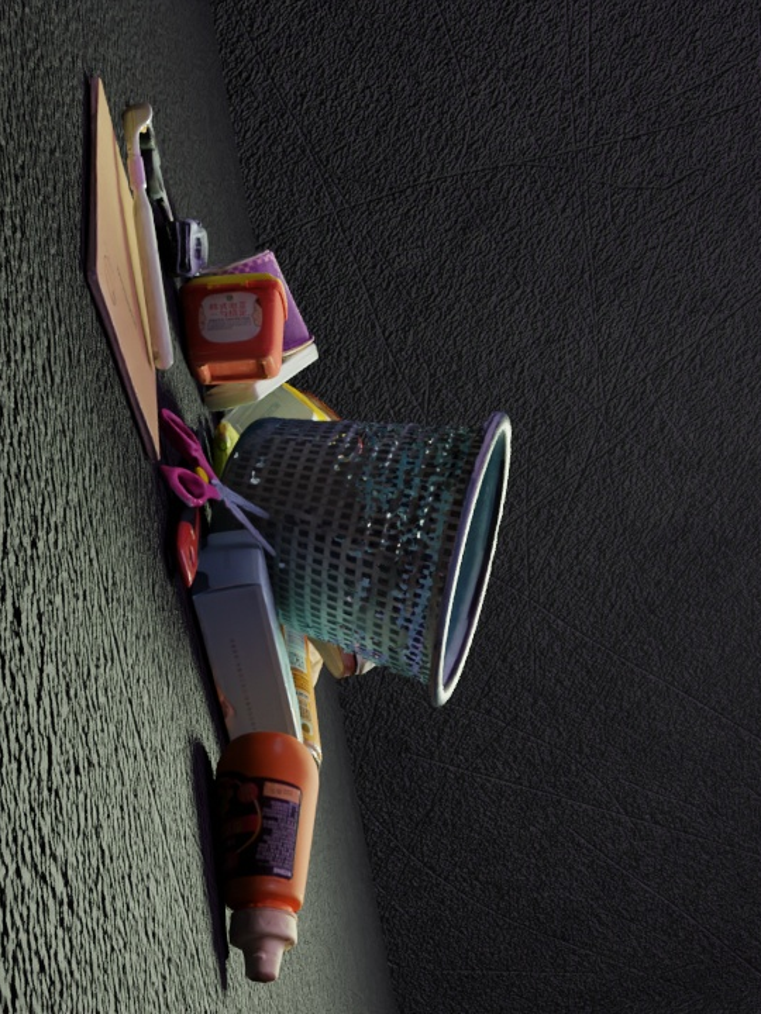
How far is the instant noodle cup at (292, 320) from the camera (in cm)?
126.0
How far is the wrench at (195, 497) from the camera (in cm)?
91.9
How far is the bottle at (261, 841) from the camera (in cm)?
79.5
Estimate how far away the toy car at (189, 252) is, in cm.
110.0
